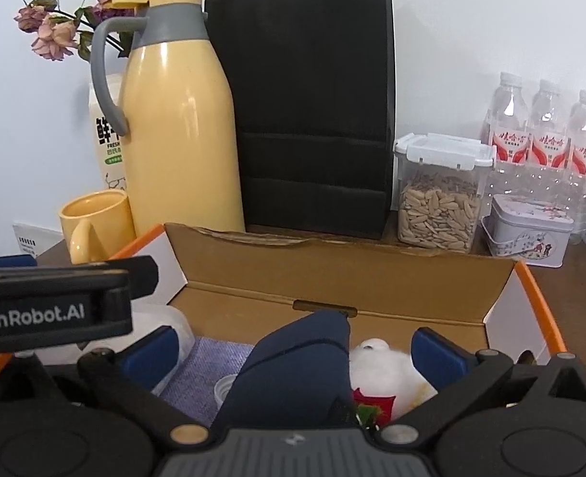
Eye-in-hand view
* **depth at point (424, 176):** 38 centimeters
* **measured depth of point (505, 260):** 25 centimeters
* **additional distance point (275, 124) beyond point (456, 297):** 17 centimeters
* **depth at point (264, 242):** 31 centimeters
